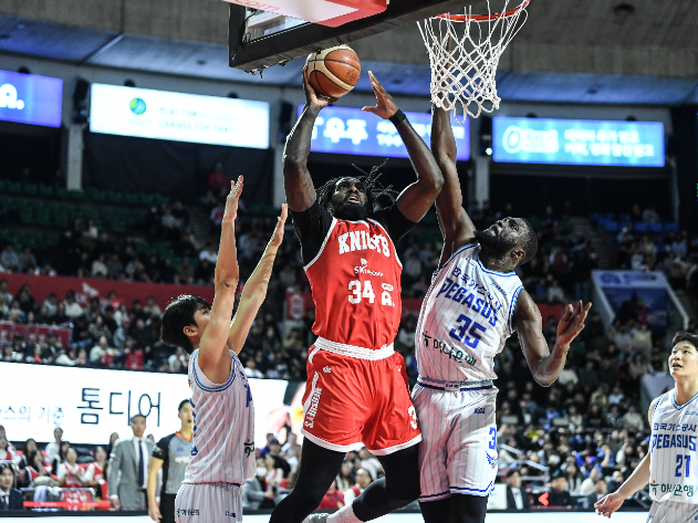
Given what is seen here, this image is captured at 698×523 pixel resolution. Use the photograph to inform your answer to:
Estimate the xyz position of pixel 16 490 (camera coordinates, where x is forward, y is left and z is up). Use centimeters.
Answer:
(949, 360, -247)

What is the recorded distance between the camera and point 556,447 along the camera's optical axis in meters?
13.6

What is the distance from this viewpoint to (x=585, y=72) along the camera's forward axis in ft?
71.4

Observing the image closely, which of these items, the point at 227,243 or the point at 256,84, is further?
the point at 256,84

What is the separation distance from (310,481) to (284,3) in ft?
8.26

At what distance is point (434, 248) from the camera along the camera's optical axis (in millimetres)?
21222

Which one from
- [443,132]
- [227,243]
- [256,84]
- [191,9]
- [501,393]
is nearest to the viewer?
[227,243]

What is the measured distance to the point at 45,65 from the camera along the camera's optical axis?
71.0 feet

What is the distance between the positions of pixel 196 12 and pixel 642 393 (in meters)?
12.5

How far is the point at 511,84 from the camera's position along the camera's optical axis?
22.8m

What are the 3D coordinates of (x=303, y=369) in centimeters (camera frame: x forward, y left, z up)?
(1492, 77, -185)

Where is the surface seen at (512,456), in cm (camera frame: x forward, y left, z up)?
(1274, -239, -285)

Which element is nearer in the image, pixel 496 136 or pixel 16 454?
pixel 16 454

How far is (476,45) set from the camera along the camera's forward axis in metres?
6.78

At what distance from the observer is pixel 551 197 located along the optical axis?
24685 mm

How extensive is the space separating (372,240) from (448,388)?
891mm

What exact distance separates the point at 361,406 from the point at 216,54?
17587 mm

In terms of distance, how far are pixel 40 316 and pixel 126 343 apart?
157 cm

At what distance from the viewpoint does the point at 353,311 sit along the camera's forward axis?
4516 millimetres

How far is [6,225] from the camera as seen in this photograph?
1784 centimetres

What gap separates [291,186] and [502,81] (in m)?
18.9

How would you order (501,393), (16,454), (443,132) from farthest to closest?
(501,393), (16,454), (443,132)
